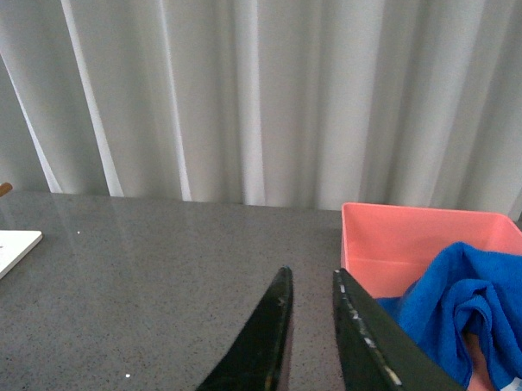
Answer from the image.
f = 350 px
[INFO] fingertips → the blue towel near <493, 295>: 39 cm
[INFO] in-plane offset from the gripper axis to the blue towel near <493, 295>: right 24 cm, then down 22 cm
